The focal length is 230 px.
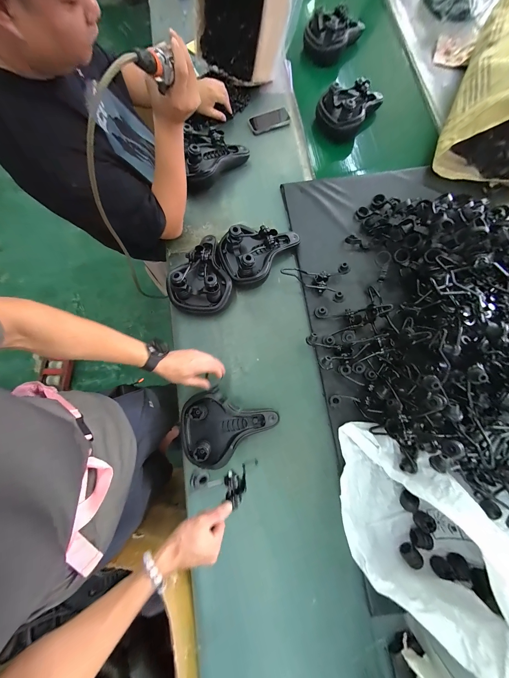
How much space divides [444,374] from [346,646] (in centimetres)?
70.6

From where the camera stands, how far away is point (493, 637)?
0.402 metres

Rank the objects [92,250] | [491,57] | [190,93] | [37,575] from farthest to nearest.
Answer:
1. [92,250]
2. [491,57]
3. [190,93]
4. [37,575]

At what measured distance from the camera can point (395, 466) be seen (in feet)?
1.841

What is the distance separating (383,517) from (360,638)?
0.289 m

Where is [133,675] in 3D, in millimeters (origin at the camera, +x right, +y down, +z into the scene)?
(-352, 981, 676)

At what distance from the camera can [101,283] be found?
1701 mm

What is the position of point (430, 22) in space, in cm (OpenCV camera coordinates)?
(75.8, -136.3, 99.9)

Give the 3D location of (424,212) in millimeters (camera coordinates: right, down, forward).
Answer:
(477, -355, 650)

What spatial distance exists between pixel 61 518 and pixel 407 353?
0.808m

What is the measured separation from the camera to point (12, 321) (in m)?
0.320

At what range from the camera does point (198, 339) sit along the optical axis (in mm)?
740

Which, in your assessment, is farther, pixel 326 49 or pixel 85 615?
pixel 326 49

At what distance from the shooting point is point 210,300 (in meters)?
0.663

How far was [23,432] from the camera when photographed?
26.3 centimetres

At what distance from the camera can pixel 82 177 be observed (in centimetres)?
54.8

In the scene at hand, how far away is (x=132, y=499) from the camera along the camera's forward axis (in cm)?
50.8

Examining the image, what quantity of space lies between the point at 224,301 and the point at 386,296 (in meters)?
0.519

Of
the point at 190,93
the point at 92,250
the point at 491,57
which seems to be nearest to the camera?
the point at 190,93

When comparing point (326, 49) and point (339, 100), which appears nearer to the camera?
point (339, 100)

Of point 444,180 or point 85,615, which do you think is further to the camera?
point 444,180

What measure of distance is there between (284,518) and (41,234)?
2.092 metres

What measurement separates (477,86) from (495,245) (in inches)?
23.88
